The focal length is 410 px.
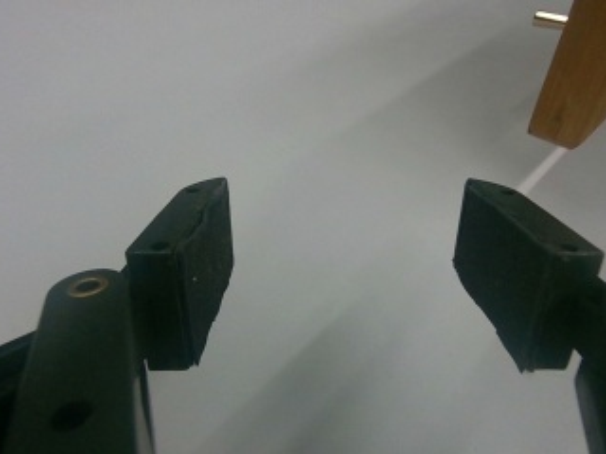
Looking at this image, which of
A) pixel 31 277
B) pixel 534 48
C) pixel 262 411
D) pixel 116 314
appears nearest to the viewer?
pixel 116 314

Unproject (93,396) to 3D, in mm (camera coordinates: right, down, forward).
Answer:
(-26, 21, 53)

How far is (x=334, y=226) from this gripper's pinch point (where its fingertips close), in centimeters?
6.3

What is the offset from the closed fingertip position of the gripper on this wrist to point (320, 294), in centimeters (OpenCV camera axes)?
(-0.3, 2.9, 4.2)

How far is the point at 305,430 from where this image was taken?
0.120 metres

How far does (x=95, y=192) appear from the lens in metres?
0.177

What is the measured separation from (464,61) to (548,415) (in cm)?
22.0

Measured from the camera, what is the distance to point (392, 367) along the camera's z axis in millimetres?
133

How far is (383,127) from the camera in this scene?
21.5 cm

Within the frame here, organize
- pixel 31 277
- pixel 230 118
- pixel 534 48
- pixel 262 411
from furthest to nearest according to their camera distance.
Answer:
pixel 534 48
pixel 230 118
pixel 31 277
pixel 262 411

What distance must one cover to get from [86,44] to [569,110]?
0.875ft

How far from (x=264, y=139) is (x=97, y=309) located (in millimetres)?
148

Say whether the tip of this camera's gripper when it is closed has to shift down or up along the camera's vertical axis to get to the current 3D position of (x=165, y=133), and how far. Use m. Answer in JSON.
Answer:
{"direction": "up", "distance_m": 0.041}

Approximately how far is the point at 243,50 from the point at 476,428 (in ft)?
0.778

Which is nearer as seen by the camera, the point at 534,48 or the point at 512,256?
the point at 512,256

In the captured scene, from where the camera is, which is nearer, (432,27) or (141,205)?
(141,205)

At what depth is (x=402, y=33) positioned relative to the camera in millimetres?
284

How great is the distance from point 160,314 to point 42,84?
0.684 feet

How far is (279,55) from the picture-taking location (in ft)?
0.840

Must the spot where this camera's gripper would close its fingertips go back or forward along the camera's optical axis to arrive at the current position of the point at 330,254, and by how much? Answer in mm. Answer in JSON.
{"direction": "forward", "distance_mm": 54}

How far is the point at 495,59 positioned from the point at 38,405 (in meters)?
0.301

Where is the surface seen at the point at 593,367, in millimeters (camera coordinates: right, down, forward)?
(48, 23, 65)

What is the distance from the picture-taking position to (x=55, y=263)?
153 millimetres

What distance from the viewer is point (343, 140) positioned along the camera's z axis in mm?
206

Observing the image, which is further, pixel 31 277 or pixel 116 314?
pixel 31 277

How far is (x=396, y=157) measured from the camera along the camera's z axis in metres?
0.200

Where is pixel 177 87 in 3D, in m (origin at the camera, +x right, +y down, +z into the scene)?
(-0.069, -0.077, 0.229)
